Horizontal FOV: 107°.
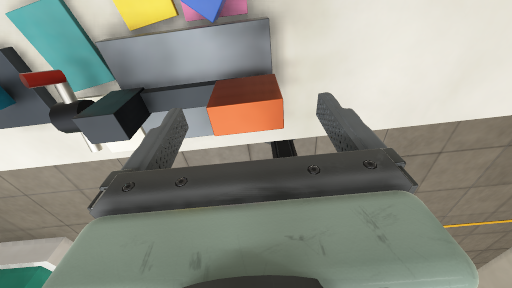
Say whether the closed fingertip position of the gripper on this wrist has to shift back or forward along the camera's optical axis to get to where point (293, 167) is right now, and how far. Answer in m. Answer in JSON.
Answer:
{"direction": "back", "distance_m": 0.088}

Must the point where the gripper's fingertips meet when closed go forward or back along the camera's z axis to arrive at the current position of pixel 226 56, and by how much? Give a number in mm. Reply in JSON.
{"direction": "forward", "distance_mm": 256}

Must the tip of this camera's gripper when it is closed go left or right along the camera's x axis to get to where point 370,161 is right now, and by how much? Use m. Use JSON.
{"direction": "right", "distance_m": 0.048}

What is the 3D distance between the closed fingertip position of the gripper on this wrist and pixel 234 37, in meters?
0.305

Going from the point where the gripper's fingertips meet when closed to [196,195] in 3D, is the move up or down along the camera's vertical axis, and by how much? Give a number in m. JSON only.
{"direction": "down", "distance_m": 0.046}

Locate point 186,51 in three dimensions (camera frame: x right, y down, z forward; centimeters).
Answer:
(-14.8, -19.7, 40.9)

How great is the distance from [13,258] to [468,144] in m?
5.189

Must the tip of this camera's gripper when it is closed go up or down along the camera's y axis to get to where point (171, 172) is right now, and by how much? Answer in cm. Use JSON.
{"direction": "down", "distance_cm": 3.9}

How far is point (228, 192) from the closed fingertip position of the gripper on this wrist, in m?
0.104

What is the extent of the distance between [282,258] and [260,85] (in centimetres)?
35.2

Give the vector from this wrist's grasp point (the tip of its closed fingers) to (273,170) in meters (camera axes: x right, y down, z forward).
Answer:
(0.011, 0.038, -0.088)

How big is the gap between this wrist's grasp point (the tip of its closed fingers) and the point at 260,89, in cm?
20.8

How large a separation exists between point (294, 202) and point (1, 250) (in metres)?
4.309

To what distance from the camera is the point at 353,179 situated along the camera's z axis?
67mm

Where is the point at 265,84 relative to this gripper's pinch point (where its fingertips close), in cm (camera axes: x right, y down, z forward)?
(2.3, -8.8, 21.1)

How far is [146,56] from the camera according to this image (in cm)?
41.2

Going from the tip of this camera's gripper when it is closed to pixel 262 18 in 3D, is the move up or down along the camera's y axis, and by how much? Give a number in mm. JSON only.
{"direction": "up", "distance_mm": 222}

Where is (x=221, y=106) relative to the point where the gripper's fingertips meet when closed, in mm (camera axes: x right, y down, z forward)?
(-53, -35, 159)

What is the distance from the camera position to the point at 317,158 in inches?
3.01

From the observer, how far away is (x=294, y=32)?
0.428m
